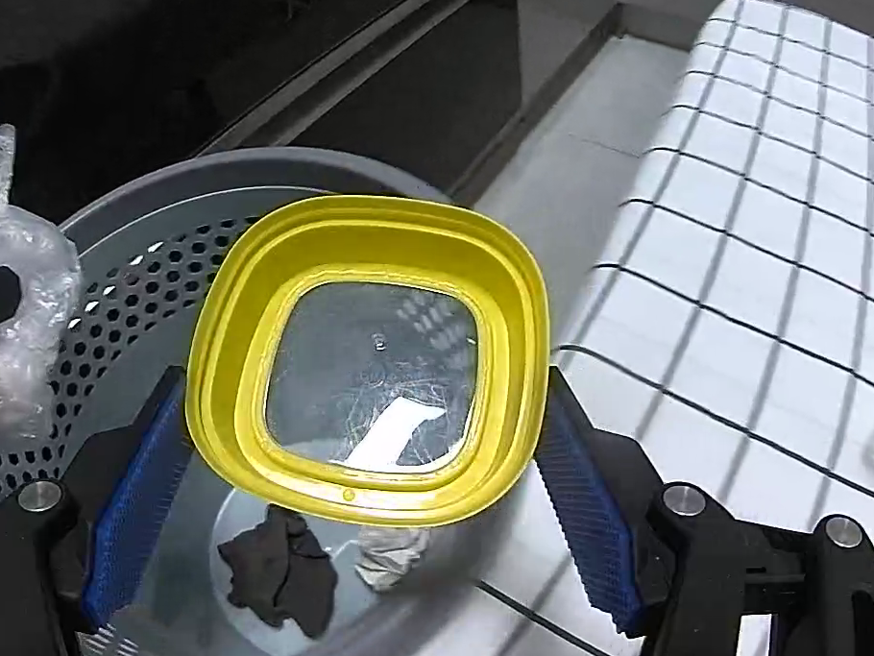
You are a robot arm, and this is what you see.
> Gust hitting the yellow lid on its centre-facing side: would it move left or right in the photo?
left
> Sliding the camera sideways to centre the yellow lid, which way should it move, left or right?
left
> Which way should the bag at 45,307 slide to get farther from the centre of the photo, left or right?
left
